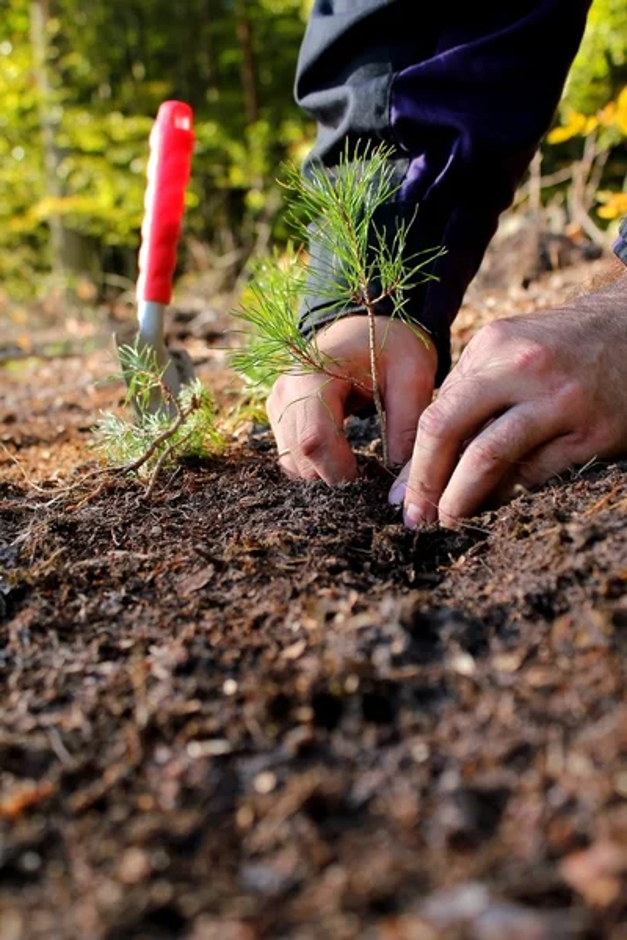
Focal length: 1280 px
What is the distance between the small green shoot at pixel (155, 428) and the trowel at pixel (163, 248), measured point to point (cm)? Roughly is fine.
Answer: 16 centimetres
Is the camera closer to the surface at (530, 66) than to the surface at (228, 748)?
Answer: No
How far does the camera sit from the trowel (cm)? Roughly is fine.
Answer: 87 centimetres
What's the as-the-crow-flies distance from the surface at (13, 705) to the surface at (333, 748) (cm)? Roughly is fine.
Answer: 14 centimetres
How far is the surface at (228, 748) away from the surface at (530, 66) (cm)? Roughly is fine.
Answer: 48 centimetres
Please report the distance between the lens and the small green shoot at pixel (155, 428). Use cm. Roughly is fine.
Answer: 77 centimetres
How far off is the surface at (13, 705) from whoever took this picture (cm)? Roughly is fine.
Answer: 55 centimetres
